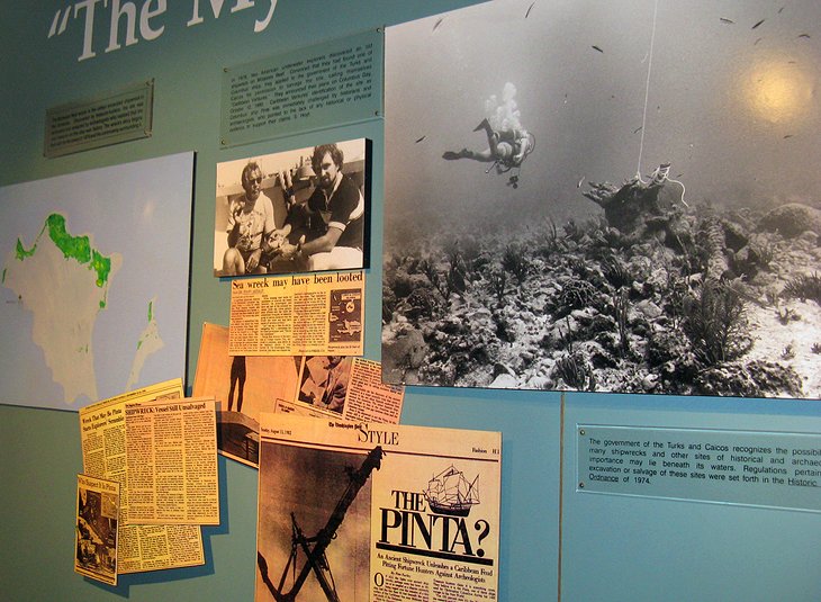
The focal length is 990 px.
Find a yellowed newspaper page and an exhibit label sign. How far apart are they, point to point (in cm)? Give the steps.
Yellowed newspaper page: at (113, 468), depth ≈ 169.2 cm
Exhibit label sign: at (303, 90), depth ≈ 156.3 cm
Difference in the image plane ≈ 70.9 cm
Depth difference = 169.2 - 156.3 = 12.9 cm
Straight-line distance = √(difference in the image plane² + depth difference²) = √(70.9² + 12.9²) = 72.1 cm
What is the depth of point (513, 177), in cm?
137.2
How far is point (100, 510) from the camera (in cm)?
169.9
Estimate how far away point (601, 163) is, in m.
1.32
